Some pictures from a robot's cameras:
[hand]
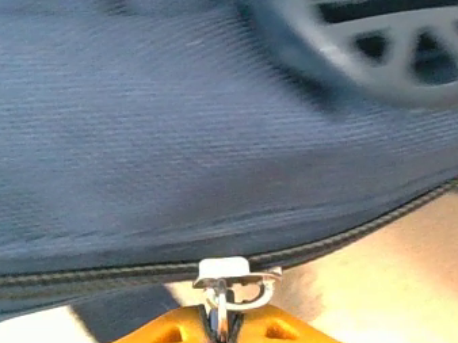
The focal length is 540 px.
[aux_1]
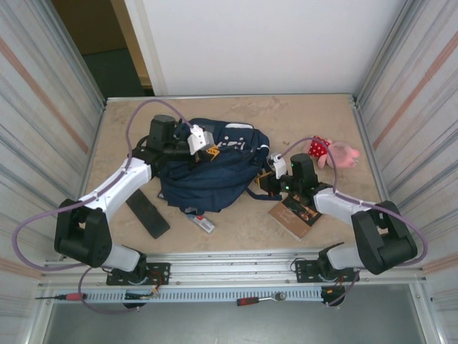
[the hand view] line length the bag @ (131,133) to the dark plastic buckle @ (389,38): 0.033 m
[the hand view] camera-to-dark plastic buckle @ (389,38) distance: 0.064 m
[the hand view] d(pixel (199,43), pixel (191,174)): 0.016 m
